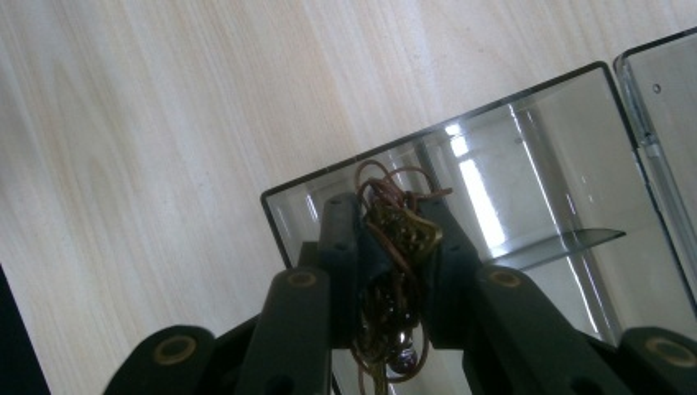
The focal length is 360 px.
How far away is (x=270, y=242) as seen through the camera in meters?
0.171

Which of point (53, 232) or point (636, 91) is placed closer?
point (636, 91)

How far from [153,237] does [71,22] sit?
11.2cm

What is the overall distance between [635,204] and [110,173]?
24.4 cm

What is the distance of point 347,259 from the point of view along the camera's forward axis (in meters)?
0.074

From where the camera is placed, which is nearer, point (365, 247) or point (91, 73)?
point (365, 247)

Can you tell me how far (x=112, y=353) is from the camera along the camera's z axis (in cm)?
17.9

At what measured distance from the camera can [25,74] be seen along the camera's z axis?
176 millimetres

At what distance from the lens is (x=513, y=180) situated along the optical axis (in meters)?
0.161

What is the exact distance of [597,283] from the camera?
0.160 meters

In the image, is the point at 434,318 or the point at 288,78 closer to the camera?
the point at 434,318

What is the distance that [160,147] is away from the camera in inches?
6.79

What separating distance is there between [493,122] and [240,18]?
126 mm

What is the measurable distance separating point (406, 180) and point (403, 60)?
0.055 metres

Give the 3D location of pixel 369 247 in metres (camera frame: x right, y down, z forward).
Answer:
(0.005, 0.013, 0.091)

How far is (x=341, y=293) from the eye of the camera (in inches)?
2.94

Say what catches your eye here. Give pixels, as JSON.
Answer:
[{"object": "necklace", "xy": [395, 247]}]

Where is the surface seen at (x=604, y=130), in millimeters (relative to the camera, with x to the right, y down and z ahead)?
(113, -29, 156)
